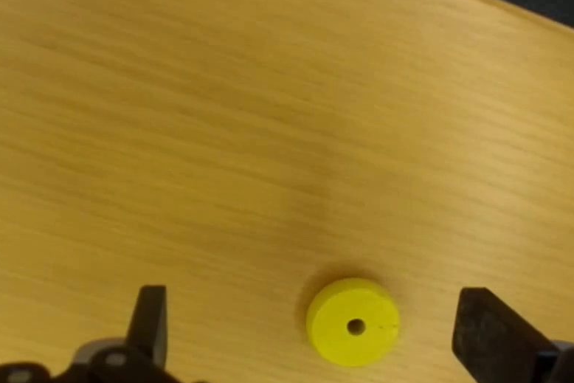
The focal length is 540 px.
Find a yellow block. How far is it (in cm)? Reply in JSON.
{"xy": [350, 343], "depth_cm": 21.9}
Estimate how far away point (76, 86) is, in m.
0.198
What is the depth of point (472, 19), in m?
0.189
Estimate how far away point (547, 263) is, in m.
0.218
